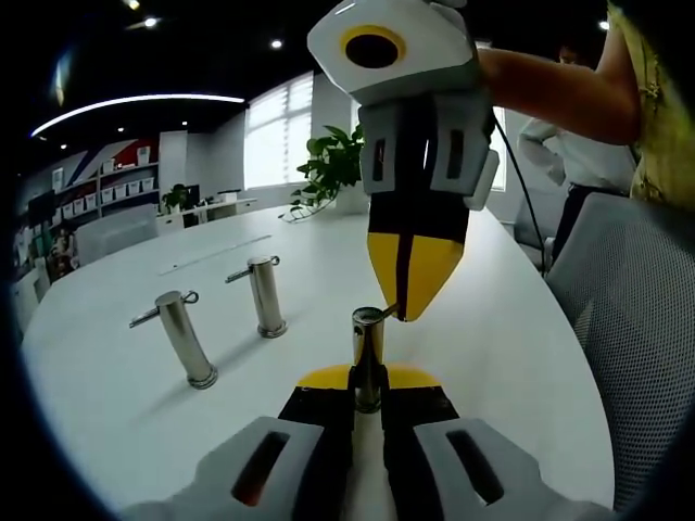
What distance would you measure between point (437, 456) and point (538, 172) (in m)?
2.531

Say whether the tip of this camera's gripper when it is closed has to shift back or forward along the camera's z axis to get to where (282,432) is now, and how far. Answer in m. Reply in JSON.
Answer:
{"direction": "back", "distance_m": 0.062}

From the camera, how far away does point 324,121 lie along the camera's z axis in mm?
2600

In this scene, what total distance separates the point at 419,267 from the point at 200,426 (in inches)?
6.09

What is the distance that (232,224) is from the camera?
0.760 m

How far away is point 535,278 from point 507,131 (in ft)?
7.437

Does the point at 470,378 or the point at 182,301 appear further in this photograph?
the point at 470,378

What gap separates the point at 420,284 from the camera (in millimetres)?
109

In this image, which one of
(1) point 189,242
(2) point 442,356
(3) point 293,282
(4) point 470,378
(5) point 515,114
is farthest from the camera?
(5) point 515,114

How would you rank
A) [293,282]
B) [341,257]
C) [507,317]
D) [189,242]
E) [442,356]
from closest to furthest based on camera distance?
[442,356]
[507,317]
[293,282]
[341,257]
[189,242]

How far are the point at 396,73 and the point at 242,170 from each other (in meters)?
4.617

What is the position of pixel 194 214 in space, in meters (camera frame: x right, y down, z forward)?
(-2.788, -0.834, 2.968)

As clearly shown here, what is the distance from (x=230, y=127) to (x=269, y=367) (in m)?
5.287

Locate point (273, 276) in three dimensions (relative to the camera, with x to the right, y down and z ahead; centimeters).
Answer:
(-7.1, 0.9, 16.8)

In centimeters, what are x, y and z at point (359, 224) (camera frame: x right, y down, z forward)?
(-1.1, -11.9, 66.3)

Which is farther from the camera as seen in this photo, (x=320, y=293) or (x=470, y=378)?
(x=320, y=293)

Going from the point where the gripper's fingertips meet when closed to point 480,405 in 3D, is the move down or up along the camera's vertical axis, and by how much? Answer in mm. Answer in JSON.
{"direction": "down", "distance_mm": 25}

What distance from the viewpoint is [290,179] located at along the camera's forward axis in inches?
127.81

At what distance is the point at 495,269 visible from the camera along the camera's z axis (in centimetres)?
31.1

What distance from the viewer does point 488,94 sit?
0.079 m

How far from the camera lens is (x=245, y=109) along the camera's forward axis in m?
3.267

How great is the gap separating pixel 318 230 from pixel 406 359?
0.472m

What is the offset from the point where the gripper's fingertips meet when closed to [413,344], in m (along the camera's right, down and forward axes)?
(0.034, 0.003, 0.051)

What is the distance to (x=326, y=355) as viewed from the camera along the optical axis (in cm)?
15.6

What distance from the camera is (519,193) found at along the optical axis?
1.816m

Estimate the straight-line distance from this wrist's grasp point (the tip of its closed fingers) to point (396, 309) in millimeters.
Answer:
38

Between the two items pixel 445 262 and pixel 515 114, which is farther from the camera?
pixel 515 114
